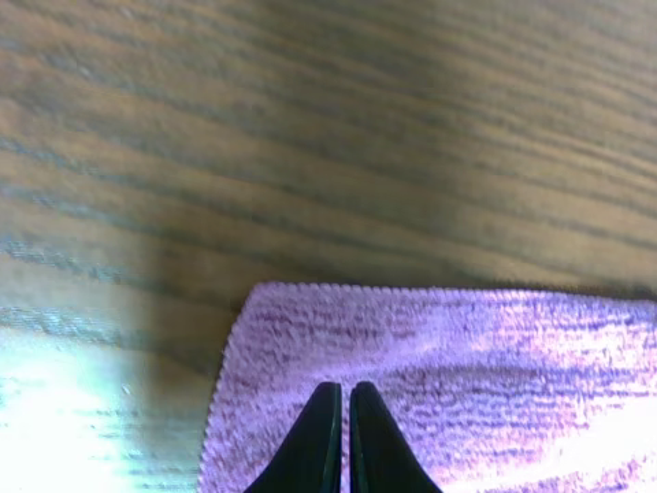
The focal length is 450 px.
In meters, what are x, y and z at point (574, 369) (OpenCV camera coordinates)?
(0.082, 0.041, 0.145)

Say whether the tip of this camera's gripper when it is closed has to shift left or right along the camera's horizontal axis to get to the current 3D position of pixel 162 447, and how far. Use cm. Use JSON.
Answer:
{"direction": "left", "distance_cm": 4.5}

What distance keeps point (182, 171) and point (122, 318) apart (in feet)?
0.130

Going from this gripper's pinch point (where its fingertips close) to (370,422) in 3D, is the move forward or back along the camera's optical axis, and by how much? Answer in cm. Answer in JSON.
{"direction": "back", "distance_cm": 2.3}

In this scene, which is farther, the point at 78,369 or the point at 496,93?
the point at 496,93

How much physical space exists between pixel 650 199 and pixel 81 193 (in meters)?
0.187

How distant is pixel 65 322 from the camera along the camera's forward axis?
0.355 feet

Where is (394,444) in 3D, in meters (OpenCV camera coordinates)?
(0.010, 0.029, 0.065)

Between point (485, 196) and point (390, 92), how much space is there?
0.145 feet

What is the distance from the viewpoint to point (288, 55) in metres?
0.122

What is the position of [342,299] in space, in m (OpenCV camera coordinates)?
(0.004, 0.015, 0.126)

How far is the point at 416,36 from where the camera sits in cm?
13.2

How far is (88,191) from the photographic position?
0.109 m

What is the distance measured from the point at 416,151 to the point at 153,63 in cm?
7.5

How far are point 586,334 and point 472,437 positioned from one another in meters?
0.053

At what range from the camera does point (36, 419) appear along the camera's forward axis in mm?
107

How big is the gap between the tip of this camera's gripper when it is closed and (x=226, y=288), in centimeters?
4.4

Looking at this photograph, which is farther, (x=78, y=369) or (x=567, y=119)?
(x=567, y=119)

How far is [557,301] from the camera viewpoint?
0.477ft

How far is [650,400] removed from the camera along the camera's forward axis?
15.5 cm

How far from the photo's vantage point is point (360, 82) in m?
0.128

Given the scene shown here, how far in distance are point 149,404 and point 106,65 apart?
0.085 m

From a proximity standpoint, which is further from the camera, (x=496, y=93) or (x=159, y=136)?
(x=496, y=93)

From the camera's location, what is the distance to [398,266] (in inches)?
5.20

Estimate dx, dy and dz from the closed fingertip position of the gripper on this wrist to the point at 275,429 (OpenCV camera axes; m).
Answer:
(-0.017, 0.016, 0.028)
